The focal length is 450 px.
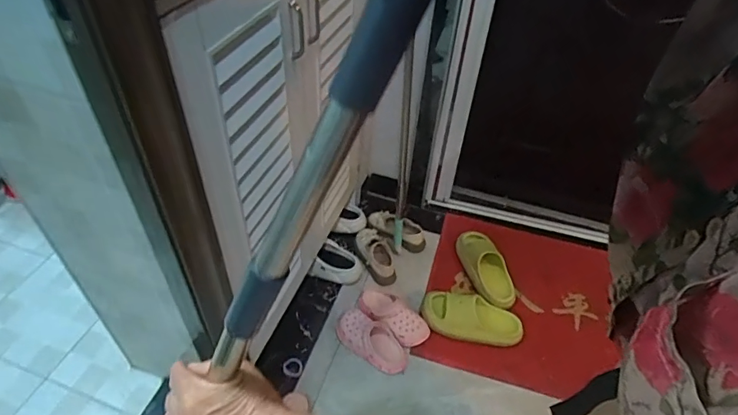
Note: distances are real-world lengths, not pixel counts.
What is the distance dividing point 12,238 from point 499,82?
4.983 feet

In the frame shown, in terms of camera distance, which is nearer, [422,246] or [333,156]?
[333,156]

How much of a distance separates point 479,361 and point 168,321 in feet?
2.56

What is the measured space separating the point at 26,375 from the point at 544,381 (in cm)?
129.4

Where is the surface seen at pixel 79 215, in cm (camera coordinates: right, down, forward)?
(-45.3, 1.2, 70.0)

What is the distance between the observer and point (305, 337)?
127.0 cm

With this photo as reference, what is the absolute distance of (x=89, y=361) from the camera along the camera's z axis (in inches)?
46.11

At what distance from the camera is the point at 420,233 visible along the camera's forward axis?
57.05 inches

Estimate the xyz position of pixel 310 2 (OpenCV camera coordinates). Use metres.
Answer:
(-0.103, -0.358, 0.781)

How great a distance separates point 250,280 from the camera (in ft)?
1.07

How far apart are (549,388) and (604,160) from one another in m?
0.72

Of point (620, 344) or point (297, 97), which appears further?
point (297, 97)

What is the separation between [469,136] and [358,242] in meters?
0.47

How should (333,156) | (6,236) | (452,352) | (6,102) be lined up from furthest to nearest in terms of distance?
(6,236) > (452,352) > (6,102) > (333,156)

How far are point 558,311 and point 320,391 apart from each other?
2.350 feet

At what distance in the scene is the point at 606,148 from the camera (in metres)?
1.42

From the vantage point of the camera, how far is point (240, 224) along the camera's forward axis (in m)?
0.76

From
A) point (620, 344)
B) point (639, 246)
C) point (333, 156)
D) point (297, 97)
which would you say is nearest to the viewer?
point (333, 156)

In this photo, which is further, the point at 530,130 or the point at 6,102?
the point at 530,130

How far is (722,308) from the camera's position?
0.19 meters

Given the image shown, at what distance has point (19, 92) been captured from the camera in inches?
21.33

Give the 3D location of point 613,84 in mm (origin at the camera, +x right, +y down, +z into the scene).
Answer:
(699, -353, 1311)

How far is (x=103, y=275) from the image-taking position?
0.84m
